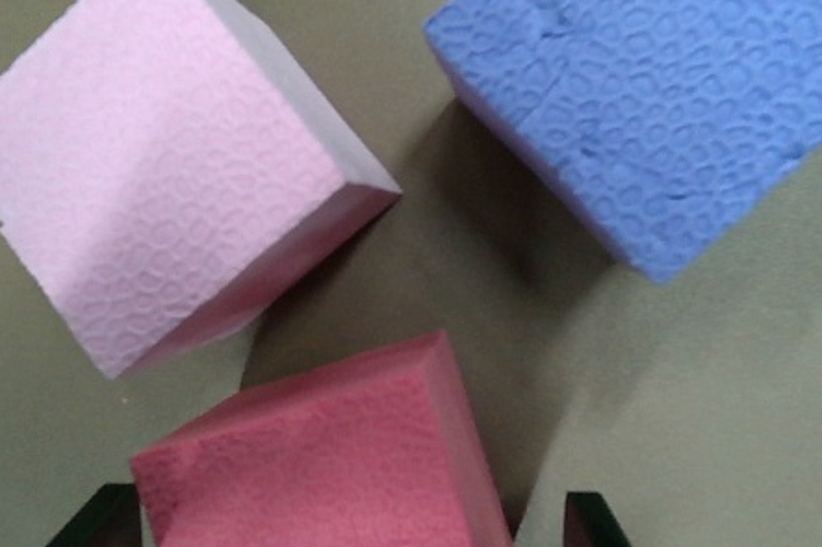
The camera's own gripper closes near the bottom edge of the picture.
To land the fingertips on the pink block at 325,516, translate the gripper 0.3 centimeters to the left, 1.7 centimeters up and 3.1 centimeters back.
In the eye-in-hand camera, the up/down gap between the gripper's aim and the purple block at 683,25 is 10.4 centimeters up.
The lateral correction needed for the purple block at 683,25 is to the right.
